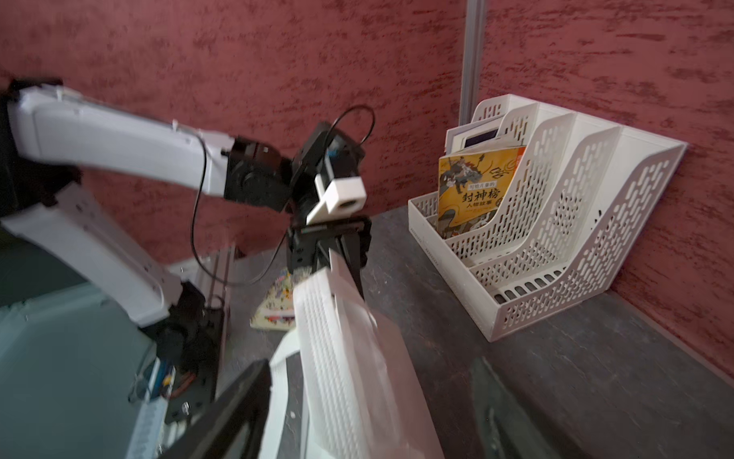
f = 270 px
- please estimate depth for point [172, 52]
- 51.2 centimetres, roughly.
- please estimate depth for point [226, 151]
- 30.3 centimetres, roughly.
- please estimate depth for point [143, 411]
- 45.4 centimetres, roughly.
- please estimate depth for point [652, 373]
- 40.1 centimetres, roughly.
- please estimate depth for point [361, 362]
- 18.2 centimetres, roughly.
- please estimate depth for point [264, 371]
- 9.2 centimetres, roughly.
